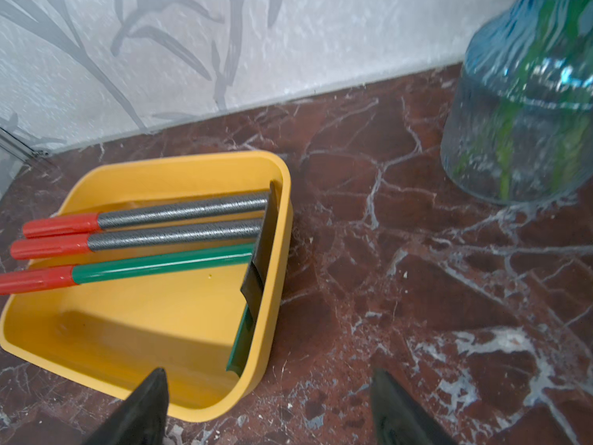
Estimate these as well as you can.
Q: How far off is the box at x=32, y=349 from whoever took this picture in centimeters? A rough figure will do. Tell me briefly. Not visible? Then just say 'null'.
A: The box at x=32, y=349 appears at a camera distance of 27 centimetres.
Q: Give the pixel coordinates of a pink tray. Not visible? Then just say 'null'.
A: null
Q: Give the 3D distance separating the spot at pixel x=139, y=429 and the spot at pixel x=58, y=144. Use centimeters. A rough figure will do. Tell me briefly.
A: The distance from the spot at pixel x=139, y=429 to the spot at pixel x=58, y=144 is 83 centimetres.
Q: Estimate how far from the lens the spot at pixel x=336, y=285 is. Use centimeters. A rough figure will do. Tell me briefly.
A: The range from the camera to the spot at pixel x=336, y=285 is 29 centimetres.
